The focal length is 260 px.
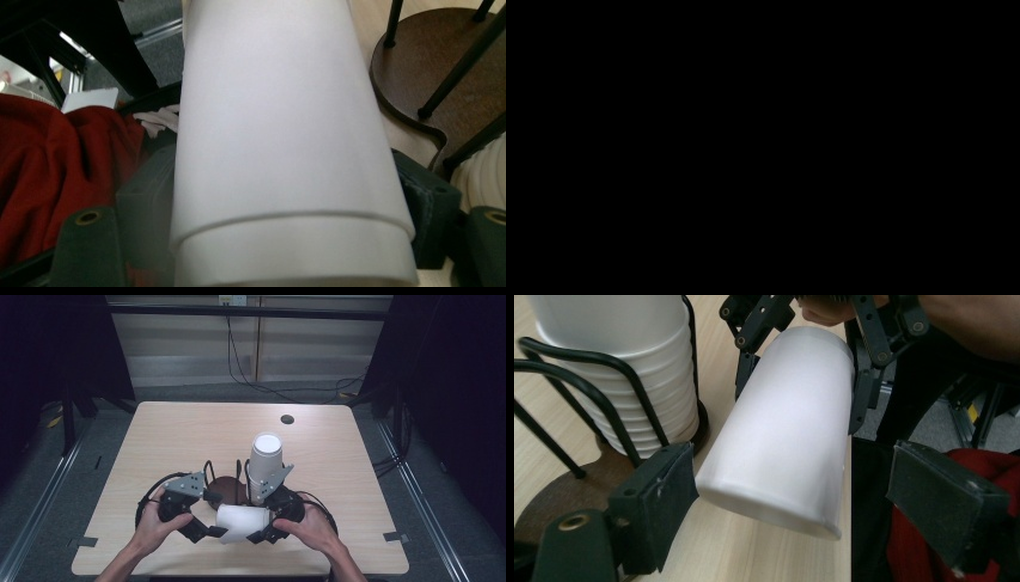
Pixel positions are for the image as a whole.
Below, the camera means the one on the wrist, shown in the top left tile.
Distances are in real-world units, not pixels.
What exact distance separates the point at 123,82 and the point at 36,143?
0.211m

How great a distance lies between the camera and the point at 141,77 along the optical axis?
473mm

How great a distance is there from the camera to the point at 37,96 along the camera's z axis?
55.37 inches

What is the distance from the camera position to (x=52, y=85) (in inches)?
51.51

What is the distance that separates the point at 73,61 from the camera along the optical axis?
4.654 feet

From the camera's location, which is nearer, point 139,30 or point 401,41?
point 401,41

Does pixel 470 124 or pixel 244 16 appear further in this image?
pixel 470 124

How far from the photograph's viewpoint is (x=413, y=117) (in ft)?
0.588

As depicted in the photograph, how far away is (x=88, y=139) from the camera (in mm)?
282

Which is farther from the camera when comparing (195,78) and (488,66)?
(488,66)

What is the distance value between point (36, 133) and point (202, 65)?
34.1cm

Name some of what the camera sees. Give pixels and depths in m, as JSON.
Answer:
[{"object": "cup", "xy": [280, 137], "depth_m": 0.057}]

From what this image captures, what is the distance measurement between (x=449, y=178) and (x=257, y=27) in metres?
0.159

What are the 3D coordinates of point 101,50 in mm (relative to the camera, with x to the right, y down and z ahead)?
(-235, -144, 402)

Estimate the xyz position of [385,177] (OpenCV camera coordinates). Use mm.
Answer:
(32, 8, 61)

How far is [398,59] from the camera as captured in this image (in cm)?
19.8

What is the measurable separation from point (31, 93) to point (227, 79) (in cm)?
181.5

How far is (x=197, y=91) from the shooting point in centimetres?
6.9
